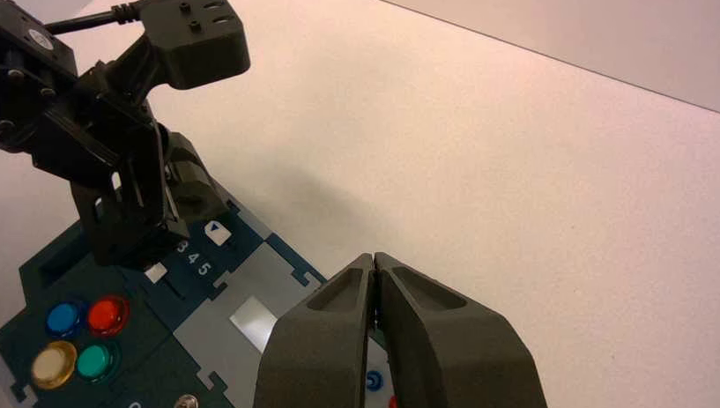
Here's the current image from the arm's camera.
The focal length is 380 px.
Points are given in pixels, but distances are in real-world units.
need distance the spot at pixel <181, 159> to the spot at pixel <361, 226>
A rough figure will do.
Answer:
200 millimeters
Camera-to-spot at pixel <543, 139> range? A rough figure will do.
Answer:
441 millimeters
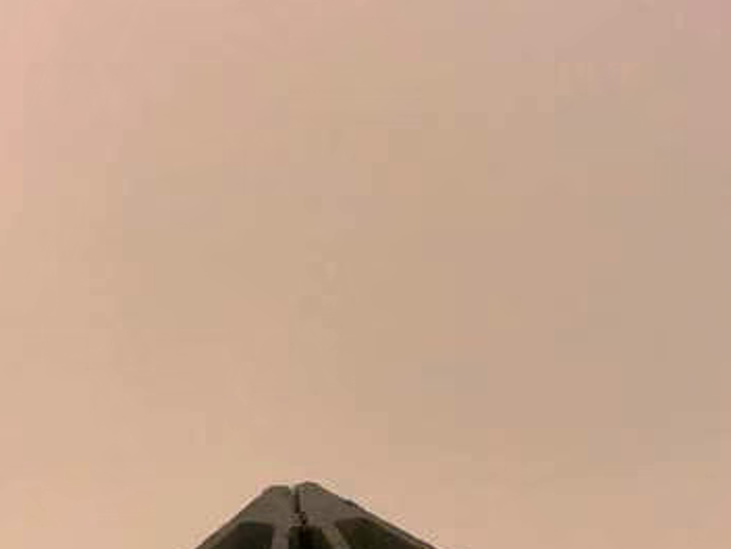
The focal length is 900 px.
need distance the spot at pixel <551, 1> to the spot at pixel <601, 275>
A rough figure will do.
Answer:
174 millimeters
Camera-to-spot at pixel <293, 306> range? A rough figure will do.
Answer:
594 millimeters
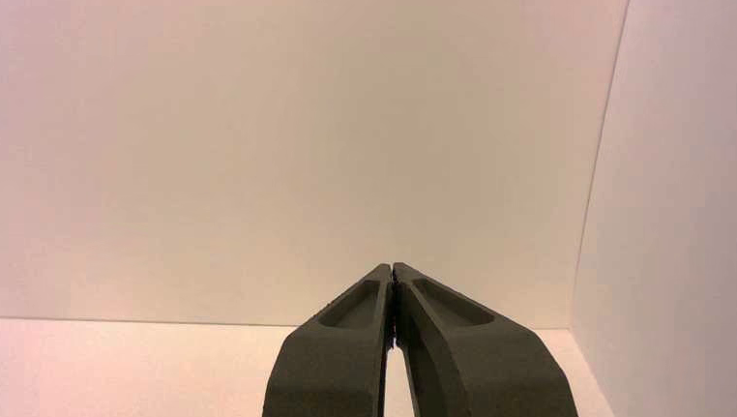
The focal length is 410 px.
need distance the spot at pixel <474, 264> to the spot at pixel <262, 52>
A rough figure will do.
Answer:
426 millimeters
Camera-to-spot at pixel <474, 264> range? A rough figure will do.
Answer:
629 millimeters
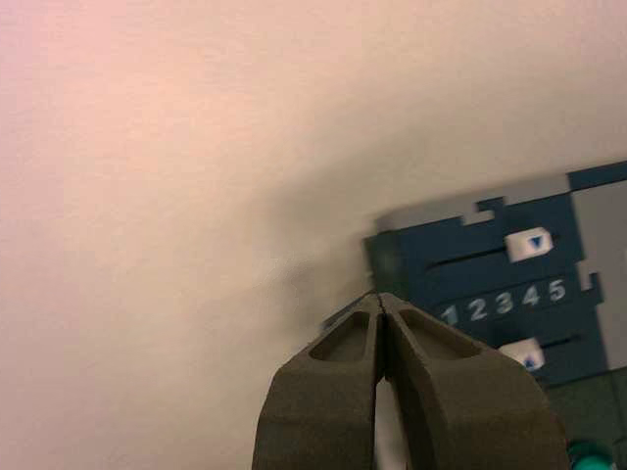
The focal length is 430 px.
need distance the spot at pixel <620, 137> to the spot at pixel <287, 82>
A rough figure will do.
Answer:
253 millimeters
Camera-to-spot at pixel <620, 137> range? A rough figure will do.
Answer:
300 millimeters
